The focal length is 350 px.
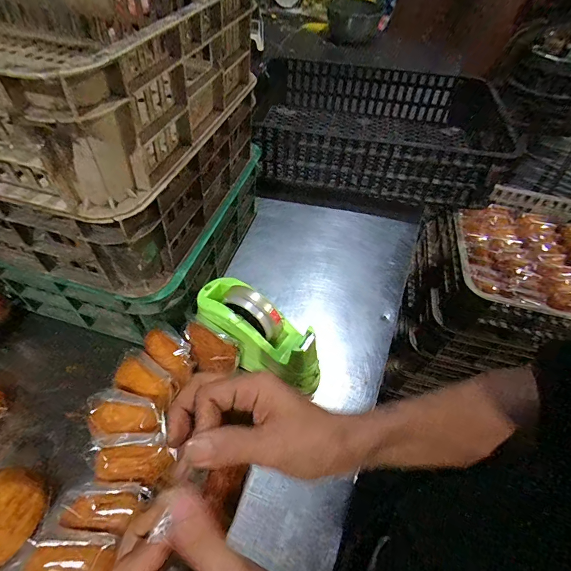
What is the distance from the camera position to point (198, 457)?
0.213m

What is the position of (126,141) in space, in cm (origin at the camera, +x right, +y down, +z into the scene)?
(-14.6, -13.2, 32.1)

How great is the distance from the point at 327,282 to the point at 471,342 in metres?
0.418

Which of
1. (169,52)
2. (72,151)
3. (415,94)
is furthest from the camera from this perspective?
(415,94)

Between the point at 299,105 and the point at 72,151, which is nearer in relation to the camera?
the point at 72,151

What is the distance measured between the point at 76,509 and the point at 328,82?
1112 mm

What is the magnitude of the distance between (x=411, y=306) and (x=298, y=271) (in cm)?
47.8

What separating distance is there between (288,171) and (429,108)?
0.521 m

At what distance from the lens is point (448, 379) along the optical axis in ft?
3.117

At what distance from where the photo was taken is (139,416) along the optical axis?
1.316 ft

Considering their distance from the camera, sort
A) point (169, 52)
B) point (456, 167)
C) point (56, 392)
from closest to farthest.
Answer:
point (169, 52), point (56, 392), point (456, 167)

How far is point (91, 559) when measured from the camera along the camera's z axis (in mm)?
325

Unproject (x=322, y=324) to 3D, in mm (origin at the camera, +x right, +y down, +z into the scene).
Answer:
(65, 68, 607)

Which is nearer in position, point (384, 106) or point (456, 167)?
point (456, 167)

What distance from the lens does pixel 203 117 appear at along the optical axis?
1.461ft

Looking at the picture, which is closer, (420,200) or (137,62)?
(137,62)

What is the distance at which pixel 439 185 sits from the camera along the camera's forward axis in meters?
0.775

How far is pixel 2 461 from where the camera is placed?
16.68 inches

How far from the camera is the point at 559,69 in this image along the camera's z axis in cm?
119.2

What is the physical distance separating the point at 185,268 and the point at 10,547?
0.351 meters

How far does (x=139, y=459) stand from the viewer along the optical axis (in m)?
0.375

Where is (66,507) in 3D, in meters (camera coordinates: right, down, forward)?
(-0.214, 0.217, 0.341)

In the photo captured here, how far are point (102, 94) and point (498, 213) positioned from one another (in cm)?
97.5
